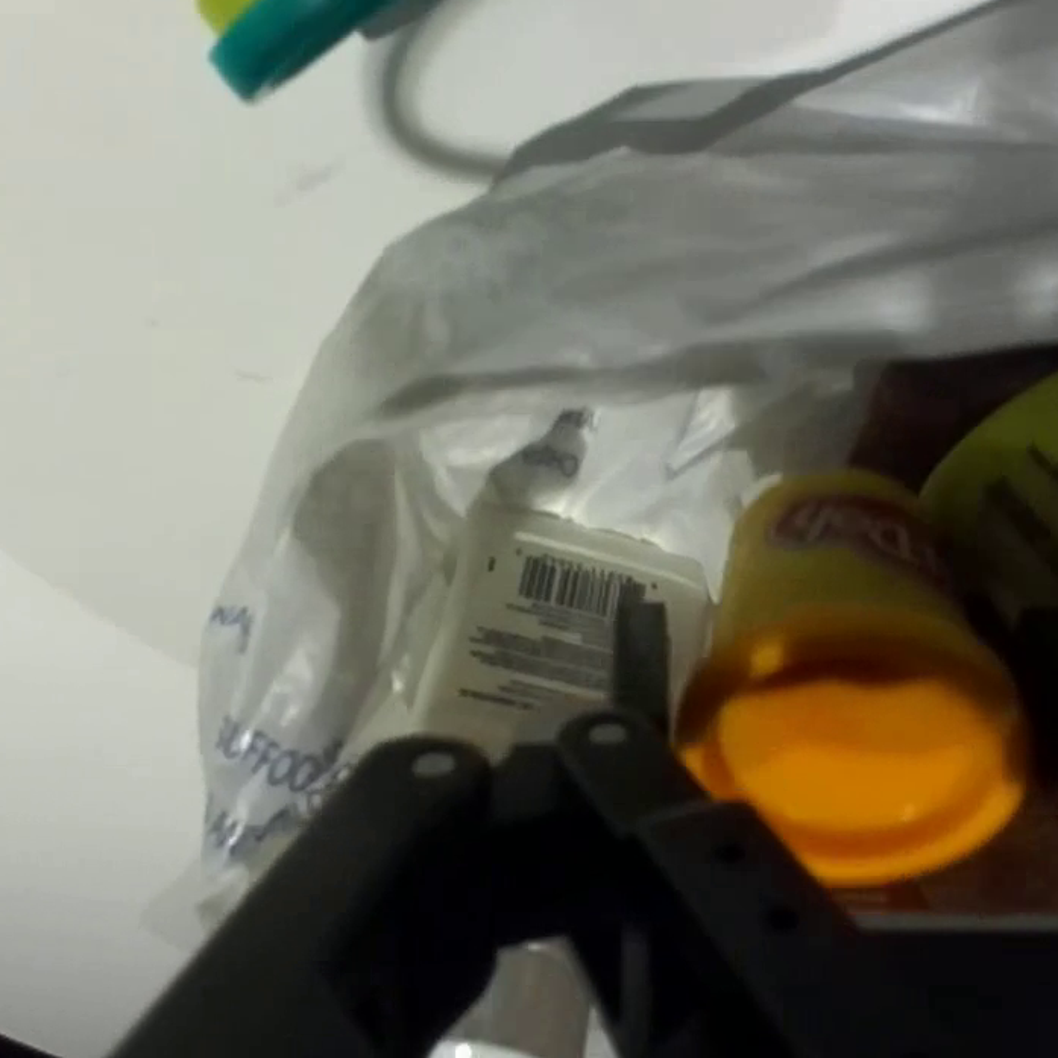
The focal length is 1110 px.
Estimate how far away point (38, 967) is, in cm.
47.2
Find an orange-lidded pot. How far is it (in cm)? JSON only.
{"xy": [850, 711], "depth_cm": 14.9}
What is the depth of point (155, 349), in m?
0.232
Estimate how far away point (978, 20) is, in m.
0.167
